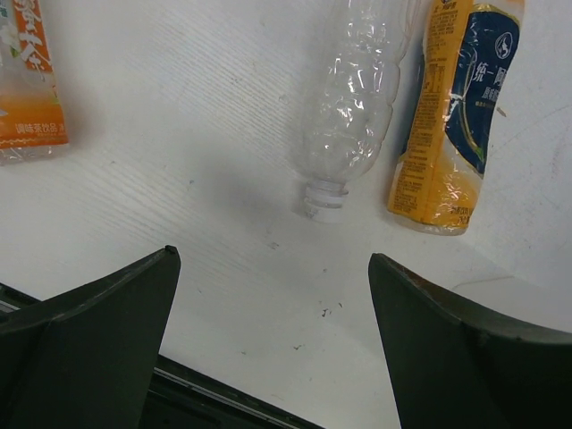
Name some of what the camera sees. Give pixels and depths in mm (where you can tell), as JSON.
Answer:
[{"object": "blue-labelled bottle", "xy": [451, 116], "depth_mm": 244}, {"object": "orange-labelled bottle", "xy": [30, 80], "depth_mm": 202}, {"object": "clear bottle", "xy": [348, 108]}]

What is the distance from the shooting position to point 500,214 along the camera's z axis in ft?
1.08

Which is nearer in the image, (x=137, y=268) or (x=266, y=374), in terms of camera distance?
(x=137, y=268)

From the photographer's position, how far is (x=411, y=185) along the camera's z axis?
0.26 m

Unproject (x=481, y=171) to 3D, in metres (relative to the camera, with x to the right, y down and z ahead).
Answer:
(0.143, -0.034, 0.252)

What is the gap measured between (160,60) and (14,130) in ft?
0.35

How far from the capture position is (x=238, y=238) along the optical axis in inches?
11.57

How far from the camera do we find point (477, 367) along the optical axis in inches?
2.56

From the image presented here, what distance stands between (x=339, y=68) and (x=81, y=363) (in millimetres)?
219

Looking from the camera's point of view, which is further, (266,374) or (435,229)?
(266,374)

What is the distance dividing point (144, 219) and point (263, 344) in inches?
6.05

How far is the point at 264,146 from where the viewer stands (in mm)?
279

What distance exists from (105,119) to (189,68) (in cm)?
7.1

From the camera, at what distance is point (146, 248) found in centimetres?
28.4

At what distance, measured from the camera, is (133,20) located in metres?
0.24

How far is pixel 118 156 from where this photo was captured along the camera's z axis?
0.26 meters

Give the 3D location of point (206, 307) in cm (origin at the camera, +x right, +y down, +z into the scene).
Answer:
(-6.8, 7.8, 30.5)
